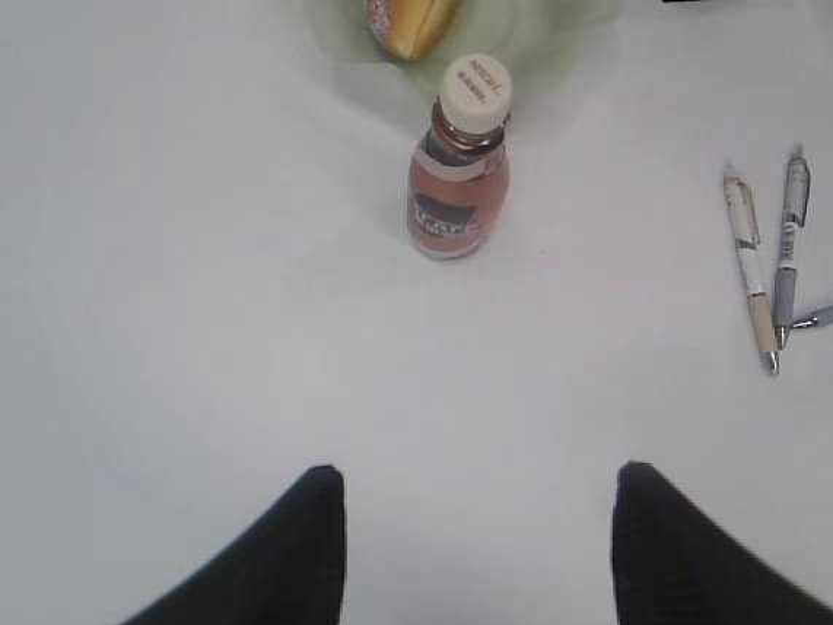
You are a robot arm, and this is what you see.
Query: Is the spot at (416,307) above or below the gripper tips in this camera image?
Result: above
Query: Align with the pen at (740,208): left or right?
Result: right
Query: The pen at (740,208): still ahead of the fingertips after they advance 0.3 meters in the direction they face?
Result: yes
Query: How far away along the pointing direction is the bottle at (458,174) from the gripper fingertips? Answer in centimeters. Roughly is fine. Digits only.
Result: 27
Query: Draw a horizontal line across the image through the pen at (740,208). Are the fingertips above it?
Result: no
